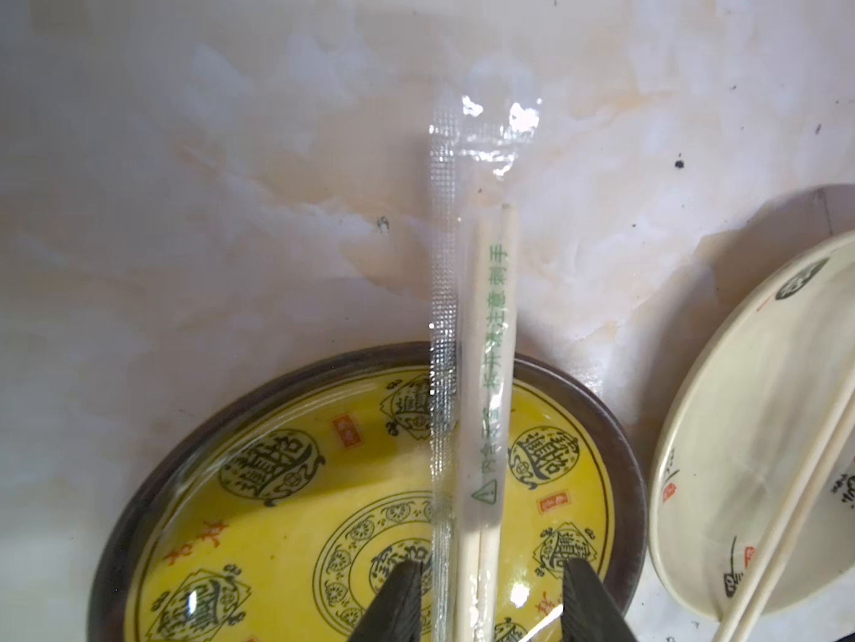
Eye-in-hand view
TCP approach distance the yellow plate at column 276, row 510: 1.7 centimetres
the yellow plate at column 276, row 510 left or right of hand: left
